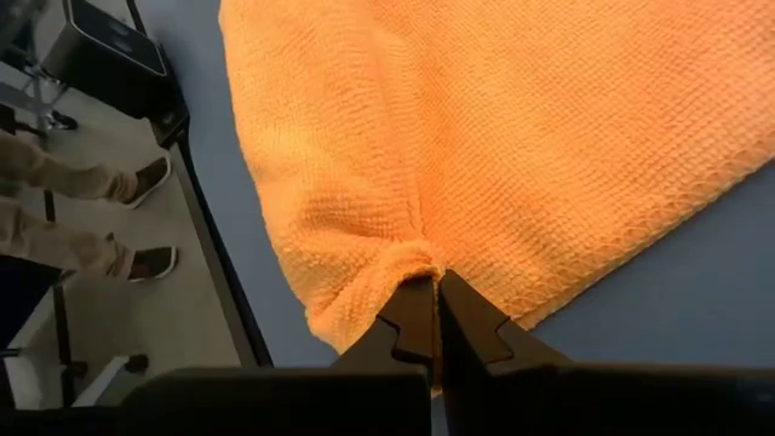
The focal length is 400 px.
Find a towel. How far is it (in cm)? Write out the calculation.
Position in the image: (417, 257)
Endpoints: (252, 177), (745, 177)
Span in pixels = 745 - 252 = 493 px
True span: about 13.4 cm
Depth = focal length * true span / span in pixels = 400 * 13.4 / 493 = 10.9 cm
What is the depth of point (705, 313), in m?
0.088
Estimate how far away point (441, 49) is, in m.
0.140
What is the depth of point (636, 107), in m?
0.106
